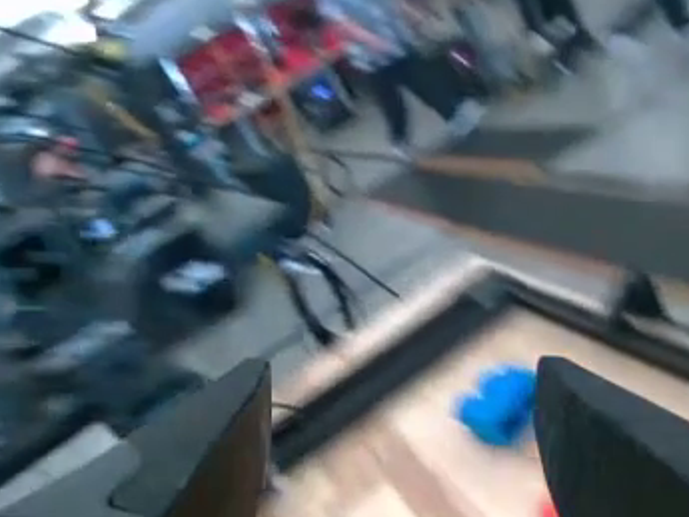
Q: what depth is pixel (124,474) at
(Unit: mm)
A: 65 millimeters
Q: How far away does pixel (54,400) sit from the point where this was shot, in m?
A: 0.339 meters
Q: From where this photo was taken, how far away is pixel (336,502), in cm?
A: 56.9 centimeters
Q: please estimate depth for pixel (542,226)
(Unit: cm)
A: 274.6 centimeters
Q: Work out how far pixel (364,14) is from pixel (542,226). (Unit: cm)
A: 258.7 centimeters
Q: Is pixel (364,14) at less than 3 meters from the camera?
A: no
